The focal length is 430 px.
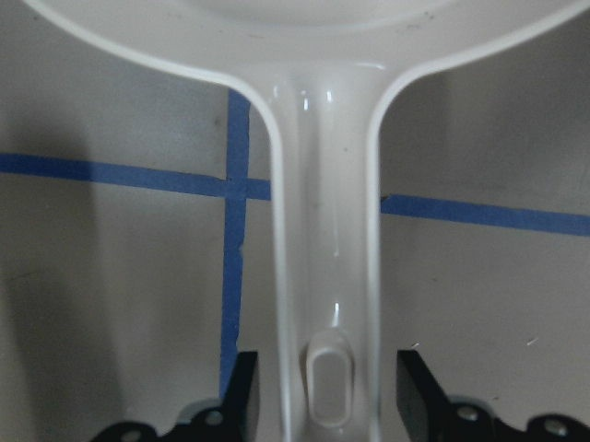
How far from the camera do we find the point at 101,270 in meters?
0.219

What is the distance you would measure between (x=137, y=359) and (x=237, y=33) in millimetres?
182

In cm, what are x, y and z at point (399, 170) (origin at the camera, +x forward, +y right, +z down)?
(18.7, 4.5, -2.3)

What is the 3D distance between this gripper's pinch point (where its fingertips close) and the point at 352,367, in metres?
0.010

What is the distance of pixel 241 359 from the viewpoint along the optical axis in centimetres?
14.2

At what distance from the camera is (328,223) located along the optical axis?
17.2 cm

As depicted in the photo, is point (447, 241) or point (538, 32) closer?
point (538, 32)

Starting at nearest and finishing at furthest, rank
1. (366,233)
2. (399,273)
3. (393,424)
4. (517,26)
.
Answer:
(517,26)
(366,233)
(399,273)
(393,424)

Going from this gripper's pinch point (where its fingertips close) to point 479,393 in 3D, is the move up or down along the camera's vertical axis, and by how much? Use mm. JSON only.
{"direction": "down", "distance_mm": 37}

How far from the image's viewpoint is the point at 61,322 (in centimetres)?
23.5

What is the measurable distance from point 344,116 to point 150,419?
21.7 cm

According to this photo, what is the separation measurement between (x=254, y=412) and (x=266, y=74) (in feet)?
0.377

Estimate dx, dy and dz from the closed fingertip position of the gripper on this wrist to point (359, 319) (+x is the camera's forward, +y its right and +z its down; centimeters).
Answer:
(3.0, 1.6, -1.4)

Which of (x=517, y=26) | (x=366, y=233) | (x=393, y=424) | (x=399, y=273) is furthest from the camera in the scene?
(x=393, y=424)

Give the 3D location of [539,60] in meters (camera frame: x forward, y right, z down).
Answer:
(0.166, 0.095, -0.063)

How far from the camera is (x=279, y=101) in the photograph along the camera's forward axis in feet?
0.522

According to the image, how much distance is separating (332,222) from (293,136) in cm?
3.7

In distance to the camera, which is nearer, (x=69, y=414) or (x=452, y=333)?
(x=452, y=333)

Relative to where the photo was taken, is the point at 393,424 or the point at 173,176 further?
the point at 393,424

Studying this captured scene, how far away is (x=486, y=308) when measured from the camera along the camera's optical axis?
8.35 inches

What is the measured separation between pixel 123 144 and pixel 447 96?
14.1cm

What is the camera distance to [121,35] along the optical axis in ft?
0.498

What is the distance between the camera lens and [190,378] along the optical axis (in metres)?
0.244

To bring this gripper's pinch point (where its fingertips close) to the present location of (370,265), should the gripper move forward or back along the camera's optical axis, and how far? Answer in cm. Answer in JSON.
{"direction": "forward", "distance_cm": 3.6}

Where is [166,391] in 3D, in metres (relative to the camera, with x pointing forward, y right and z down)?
(0.250, -0.076, 0.099)

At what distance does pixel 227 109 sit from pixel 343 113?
53 millimetres

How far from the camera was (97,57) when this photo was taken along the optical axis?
6.94 inches
